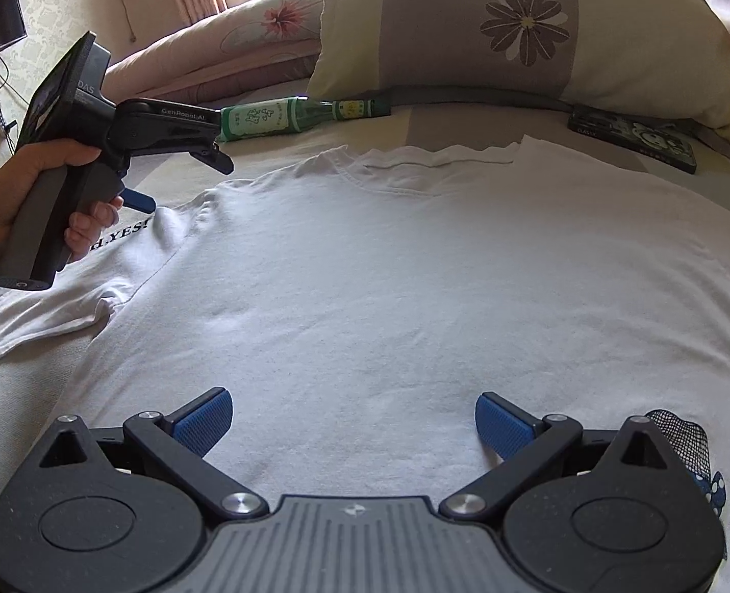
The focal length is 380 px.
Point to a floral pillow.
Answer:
(530, 31)

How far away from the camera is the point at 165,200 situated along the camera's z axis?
14.36 inches

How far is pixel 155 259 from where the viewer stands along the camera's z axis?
0.28m

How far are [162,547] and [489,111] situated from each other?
1.545 feet

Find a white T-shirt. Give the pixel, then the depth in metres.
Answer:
(394,272), 0.222 metres

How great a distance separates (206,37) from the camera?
591 mm

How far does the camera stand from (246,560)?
0.04m

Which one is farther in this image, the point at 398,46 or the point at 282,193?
the point at 398,46

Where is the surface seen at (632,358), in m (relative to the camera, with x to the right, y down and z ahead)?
(0.131, 0.029, 0.150)

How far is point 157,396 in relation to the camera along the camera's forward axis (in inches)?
7.15

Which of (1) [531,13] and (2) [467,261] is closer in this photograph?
(2) [467,261]

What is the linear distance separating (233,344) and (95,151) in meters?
0.17

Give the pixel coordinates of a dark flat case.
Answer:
(632, 136)

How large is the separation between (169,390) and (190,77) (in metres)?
0.79

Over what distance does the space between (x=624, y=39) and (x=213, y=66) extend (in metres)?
0.75

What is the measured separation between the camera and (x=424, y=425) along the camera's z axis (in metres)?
0.15

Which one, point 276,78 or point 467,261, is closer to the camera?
point 467,261

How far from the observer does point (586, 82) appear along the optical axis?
1.112ft

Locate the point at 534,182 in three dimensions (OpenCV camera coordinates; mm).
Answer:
(133, -89, 267)

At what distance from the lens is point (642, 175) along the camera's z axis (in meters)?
0.26
